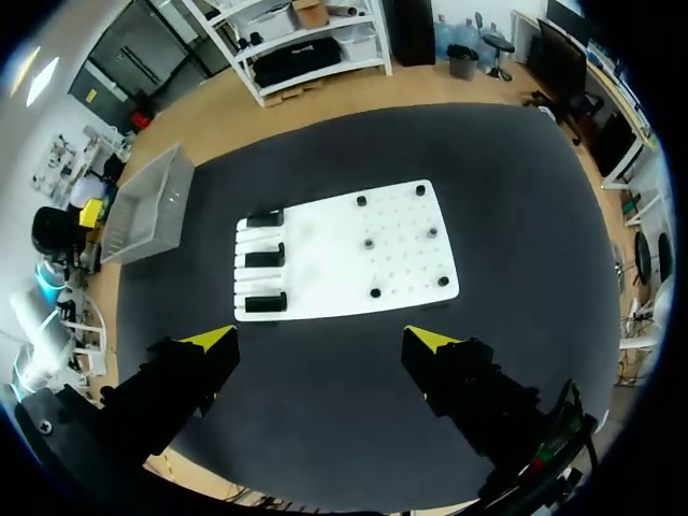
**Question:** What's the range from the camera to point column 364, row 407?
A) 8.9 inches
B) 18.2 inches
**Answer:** A

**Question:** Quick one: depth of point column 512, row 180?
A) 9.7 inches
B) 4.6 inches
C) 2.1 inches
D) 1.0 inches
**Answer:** A

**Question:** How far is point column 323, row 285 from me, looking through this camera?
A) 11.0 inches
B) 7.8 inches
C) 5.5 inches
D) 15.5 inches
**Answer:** A

